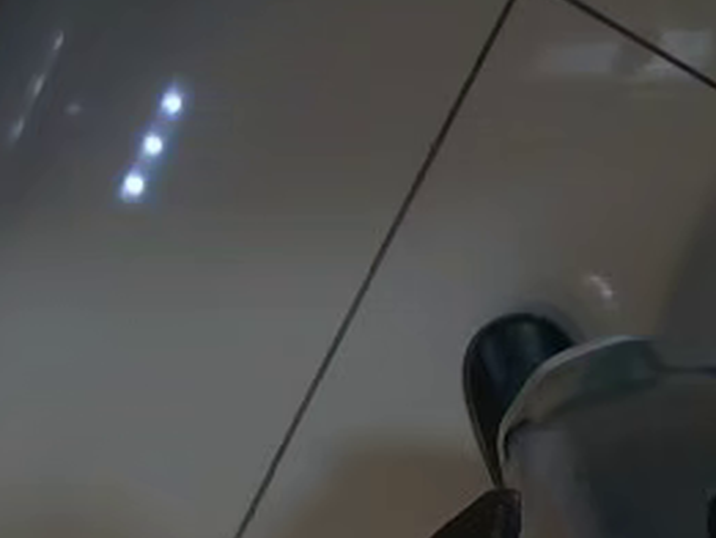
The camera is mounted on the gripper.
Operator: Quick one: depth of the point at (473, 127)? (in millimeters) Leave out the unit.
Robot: 608
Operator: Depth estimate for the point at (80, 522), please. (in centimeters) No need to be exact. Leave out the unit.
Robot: 62
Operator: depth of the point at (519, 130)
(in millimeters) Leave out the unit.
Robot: 607
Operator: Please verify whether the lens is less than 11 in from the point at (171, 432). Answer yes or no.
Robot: No
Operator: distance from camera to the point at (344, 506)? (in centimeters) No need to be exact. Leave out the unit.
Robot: 62
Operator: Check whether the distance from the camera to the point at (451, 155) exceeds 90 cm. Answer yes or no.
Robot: No
